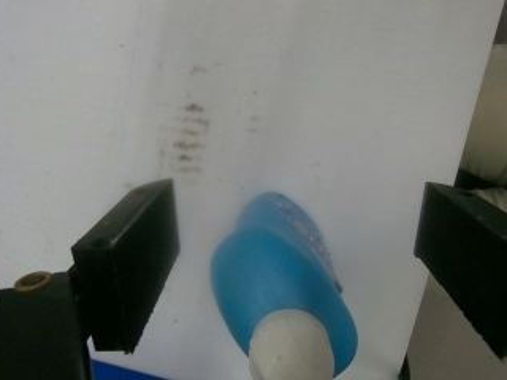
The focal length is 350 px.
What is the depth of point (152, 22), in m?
0.30
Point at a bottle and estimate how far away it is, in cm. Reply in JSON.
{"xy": [276, 285], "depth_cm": 15.0}
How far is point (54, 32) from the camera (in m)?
0.31
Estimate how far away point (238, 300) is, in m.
0.15
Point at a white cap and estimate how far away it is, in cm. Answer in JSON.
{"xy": [289, 345], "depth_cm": 12.7}
